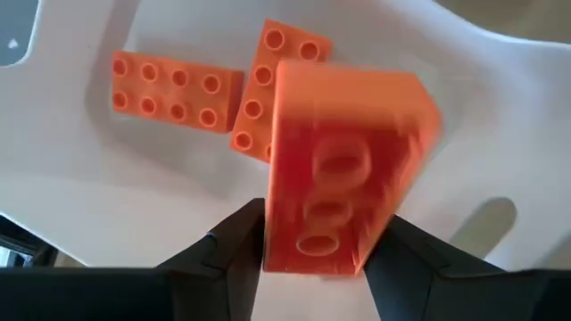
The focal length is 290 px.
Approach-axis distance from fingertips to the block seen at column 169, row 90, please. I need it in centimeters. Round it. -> approx. 5 centimeters
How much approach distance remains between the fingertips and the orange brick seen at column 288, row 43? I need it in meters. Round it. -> approx. 0.04 meters
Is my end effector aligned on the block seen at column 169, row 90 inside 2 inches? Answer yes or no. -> no
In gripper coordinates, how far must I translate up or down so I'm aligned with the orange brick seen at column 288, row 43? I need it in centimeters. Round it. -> 6 centimeters up
